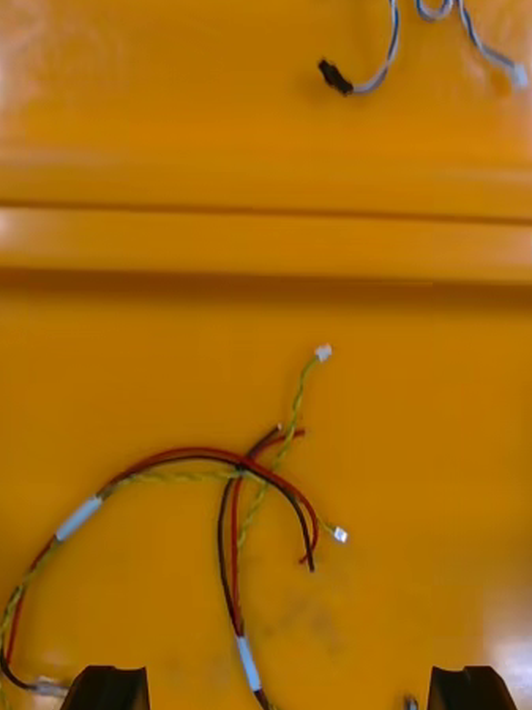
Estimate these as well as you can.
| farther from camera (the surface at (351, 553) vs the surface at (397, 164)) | The surface at (351, 553). |
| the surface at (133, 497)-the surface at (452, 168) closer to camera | The surface at (452, 168). |
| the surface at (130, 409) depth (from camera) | 23.4 cm. |
